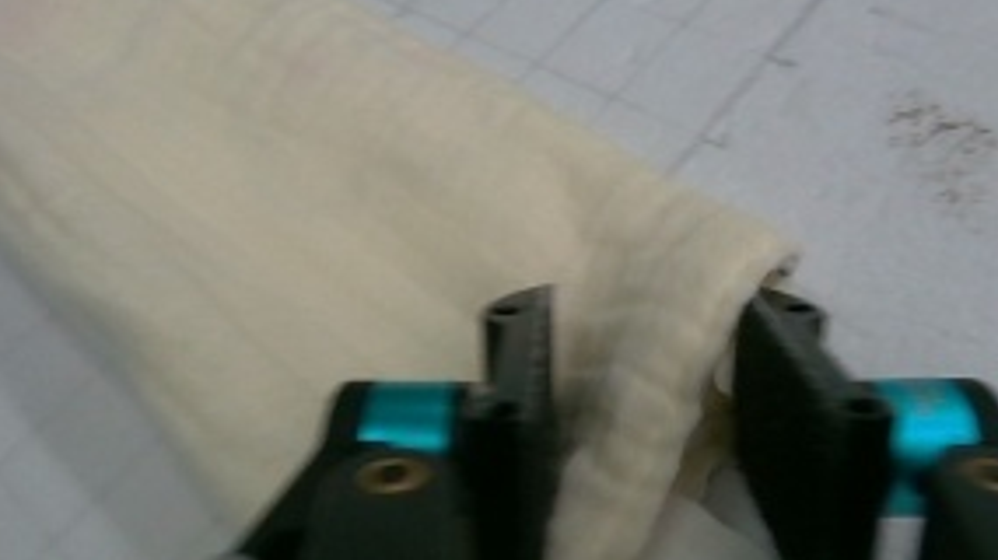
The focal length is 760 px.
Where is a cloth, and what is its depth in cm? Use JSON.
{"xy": [271, 190], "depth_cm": 13.2}
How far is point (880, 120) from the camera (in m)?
0.134
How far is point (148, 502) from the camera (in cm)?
11.6
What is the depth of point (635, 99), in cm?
14.6
